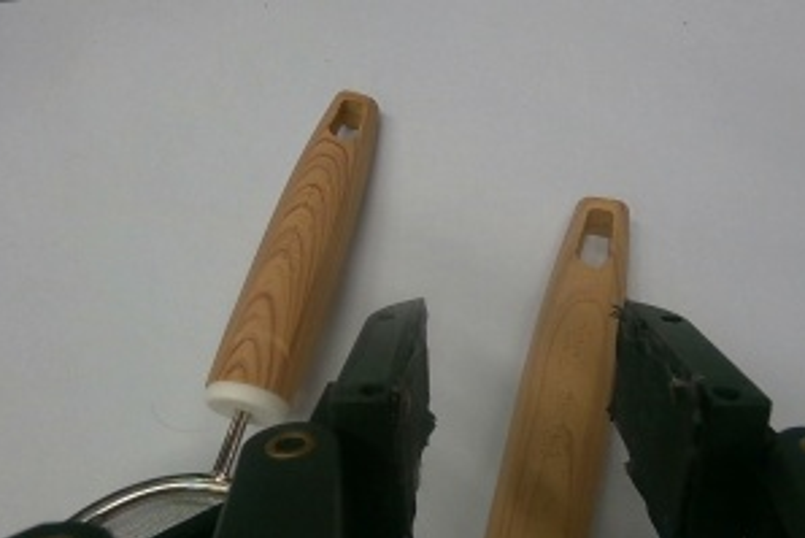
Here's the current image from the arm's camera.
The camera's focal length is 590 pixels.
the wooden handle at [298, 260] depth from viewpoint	16 cm
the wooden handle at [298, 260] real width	2 cm
